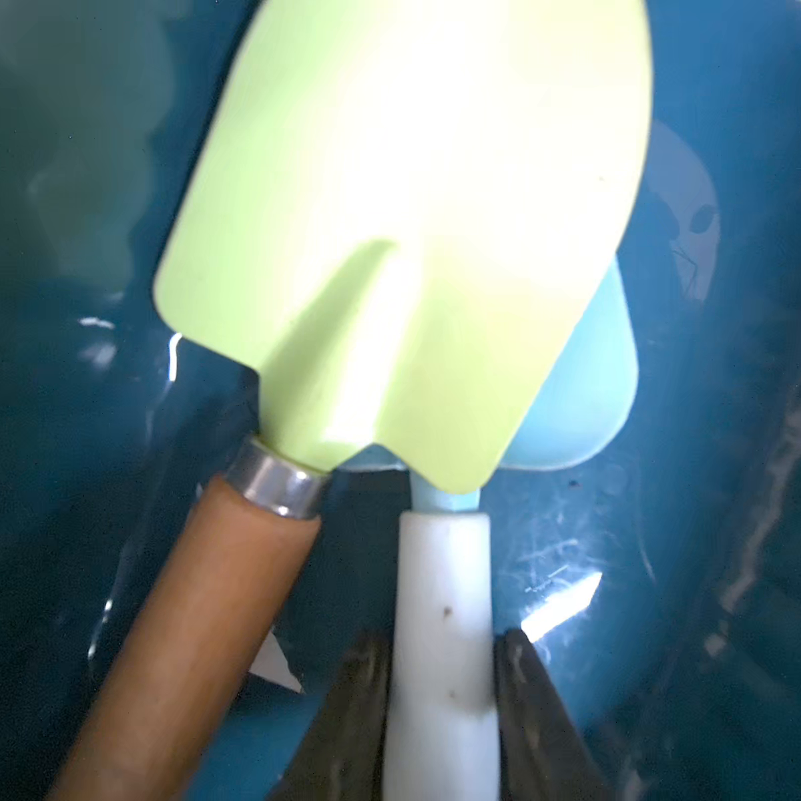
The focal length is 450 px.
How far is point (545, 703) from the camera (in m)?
0.07
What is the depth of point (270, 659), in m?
0.10
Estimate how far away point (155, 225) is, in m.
0.08
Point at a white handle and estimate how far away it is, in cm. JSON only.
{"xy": [441, 763], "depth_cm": 6.9}
